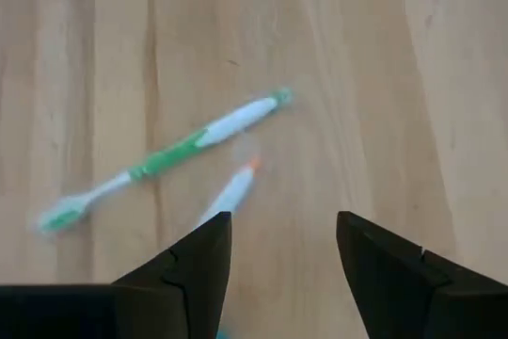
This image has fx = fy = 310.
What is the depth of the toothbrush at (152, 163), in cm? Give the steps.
Real span ≈ 19.5 cm
Endpoints: (39, 227), (287, 89)
Span in the image = √((287 - 39)² + (227 - 89)²) = 284 px
Depth = focal length × real span / span in the image = 310 × 19.5 / 284 = 21.3 cm
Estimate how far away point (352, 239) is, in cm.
9.2
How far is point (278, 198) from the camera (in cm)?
20.1
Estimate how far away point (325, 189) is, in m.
0.20
